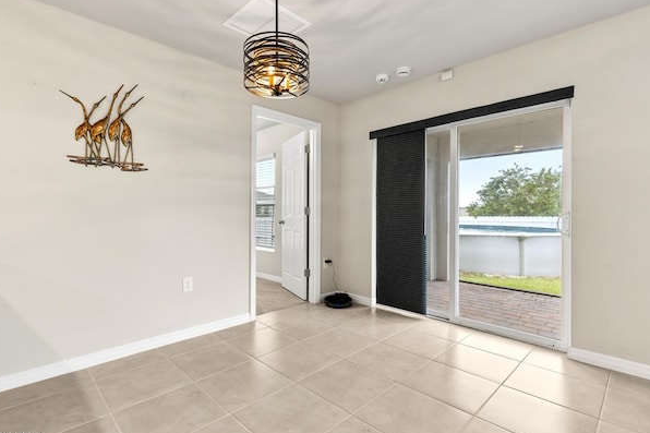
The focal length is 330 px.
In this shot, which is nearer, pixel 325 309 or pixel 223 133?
pixel 223 133

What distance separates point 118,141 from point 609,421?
351cm

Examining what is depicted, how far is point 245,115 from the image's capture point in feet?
10.6

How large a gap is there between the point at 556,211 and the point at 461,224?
785mm

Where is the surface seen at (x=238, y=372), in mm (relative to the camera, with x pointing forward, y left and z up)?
(2241, 592, -1063)

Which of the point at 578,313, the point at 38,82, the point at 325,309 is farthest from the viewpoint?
the point at 325,309

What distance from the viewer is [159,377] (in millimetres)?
2152

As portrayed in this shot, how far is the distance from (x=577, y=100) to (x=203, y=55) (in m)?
3.00

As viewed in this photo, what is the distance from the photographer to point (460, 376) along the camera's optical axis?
2226mm

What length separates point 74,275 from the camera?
2266mm

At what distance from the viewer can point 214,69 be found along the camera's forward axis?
119 inches

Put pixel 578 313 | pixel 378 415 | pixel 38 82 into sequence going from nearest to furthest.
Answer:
pixel 378 415 → pixel 38 82 → pixel 578 313

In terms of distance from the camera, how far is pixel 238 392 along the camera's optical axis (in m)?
1.99

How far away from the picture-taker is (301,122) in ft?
12.6

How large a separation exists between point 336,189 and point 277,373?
2520mm

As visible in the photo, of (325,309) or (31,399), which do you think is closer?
(31,399)

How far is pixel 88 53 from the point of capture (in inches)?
91.5

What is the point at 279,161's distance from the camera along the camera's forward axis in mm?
5242

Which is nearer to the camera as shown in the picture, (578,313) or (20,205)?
(20,205)

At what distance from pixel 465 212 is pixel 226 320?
252 cm

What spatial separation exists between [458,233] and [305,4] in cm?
240

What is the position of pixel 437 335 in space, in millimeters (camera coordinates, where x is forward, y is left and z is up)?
(2978, -997, -1056)

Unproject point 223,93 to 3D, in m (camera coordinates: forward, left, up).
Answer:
(3.08, 0.95, 1.14)
